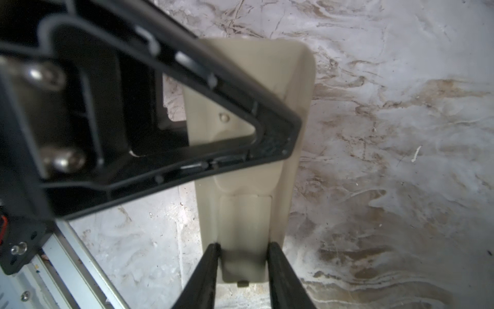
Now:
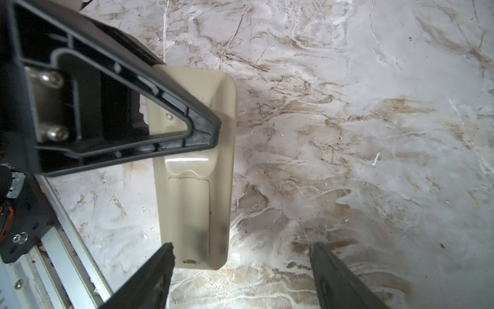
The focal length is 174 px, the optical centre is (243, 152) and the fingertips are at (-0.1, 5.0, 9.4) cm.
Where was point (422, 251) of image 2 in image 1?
[466, 259]
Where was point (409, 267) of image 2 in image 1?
[451, 276]
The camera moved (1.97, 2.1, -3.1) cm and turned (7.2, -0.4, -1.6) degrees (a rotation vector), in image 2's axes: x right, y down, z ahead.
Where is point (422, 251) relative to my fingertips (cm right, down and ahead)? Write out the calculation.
Match in image 1: (466, 259)
Lens distortion: small
Corrected for the turn = (466, 259) rotated by (-7.2, 0.4, 1.6) degrees = (487, 300)
Shift in x = 487 - 422 = 65 px
Pixels from centre = 487 - 243 = 244 px
Depth = (focal length * move right - pixels from centre * move ahead) / shift = (174 * 1.97 - 244 * (-3.1)) / 65 = (342.78 - (-756.4)) / 65 = 1099.18 / 65 = 16.9 cm
Right of the camera: about 17.5 cm
Down from the camera: about 9.0 cm
Offset = (right, down, depth) - fingertips = (17.5, 9.0, 16.9) - (-0.1, 5.0, 9.4) = (17.6, 4.0, 7.5) cm
If I closed now, would that point be between the fingertips? no
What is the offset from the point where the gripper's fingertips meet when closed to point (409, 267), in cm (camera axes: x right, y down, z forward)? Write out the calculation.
Match in image 1: (451, 276)
Lens distortion: small
Corrected for the turn = (451, 276) rotated by (-7.2, 0.4, 1.6) degrees = (473, 321)
Shift in x = 473 - 409 = 64 px
Pixels from centre = 473 - 243 = 230 px
Depth = (focal length * move right - pixels from centre * move ahead) / shift = (174 * 1.97 - 230 * (-3.1)) / 64 = (342.78 - (-713)) / 64 = 1055.78 / 64 = 16.5 cm
Right of the camera: about 15.8 cm
Down from the camera: about 10.1 cm
Offset = (right, down, depth) - fingertips = (15.8, 10.1, 16.5) - (-0.1, 5.0, 9.4) = (15.9, 5.1, 7.1) cm
If I closed now, would that point be between the fingertips? no
